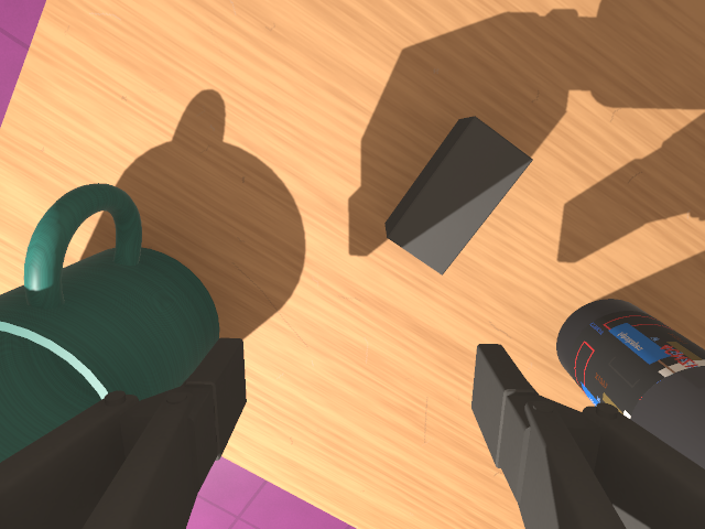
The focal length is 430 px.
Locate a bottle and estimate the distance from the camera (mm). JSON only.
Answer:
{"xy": [638, 370], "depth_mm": 157}

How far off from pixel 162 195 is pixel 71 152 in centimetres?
4.4

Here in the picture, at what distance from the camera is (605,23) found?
0.173 meters

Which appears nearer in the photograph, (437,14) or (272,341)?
(437,14)

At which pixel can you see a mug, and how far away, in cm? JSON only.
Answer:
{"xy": [95, 321], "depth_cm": 14.4}

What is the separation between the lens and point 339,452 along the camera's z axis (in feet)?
0.775

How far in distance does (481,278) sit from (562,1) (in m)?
0.118

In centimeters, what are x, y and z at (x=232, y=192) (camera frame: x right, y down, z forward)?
(-5.5, -3.3, 19.8)

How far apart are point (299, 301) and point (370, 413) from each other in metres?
0.072

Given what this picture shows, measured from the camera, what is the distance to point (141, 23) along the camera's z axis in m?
0.180

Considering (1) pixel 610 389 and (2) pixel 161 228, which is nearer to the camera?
(1) pixel 610 389

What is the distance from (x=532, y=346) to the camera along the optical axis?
0.214 meters

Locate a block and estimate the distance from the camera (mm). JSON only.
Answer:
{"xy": [455, 193], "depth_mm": 164}

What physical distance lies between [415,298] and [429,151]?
0.225 feet

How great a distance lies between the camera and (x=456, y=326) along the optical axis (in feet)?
0.697

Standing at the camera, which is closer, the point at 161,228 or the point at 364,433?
the point at 161,228

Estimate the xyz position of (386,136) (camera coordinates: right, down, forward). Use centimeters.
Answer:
(1.5, -5.6, 18.8)

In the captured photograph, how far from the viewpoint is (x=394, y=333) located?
0.215 metres

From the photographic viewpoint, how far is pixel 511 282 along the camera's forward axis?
20.5cm

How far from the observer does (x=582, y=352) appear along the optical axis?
0.618 feet
